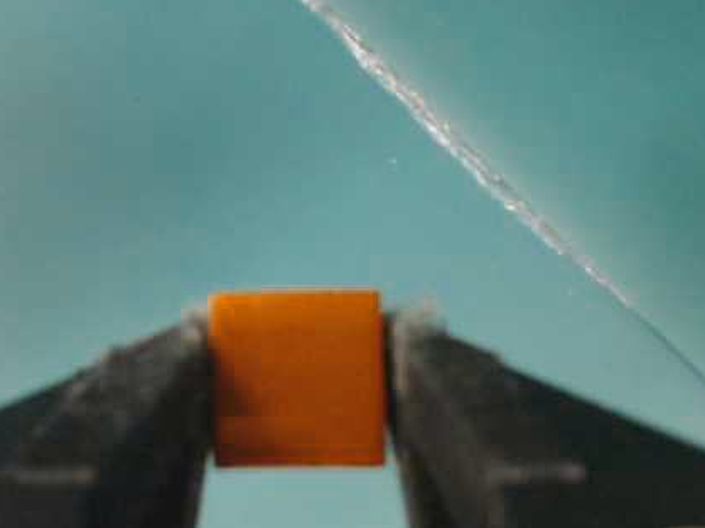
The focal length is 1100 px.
Measure the width of the small orange cube block from the image. Use inches.
=> about 0.9 in
